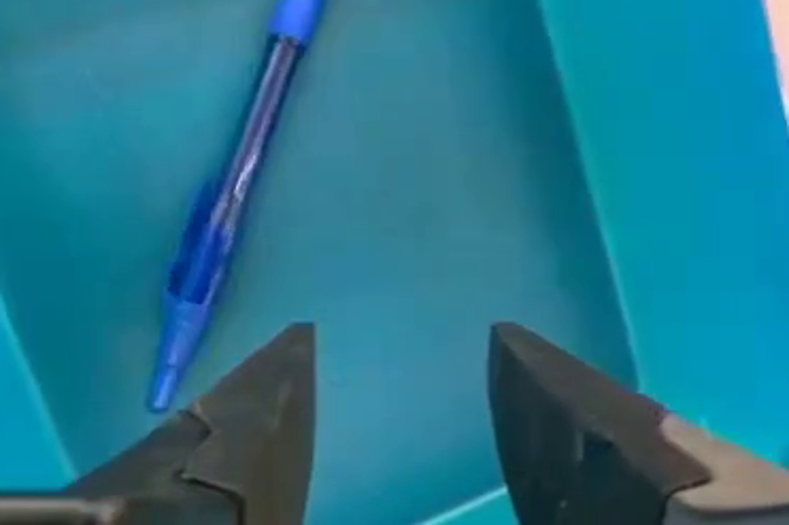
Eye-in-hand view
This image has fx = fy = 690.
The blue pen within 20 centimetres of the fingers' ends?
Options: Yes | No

Yes

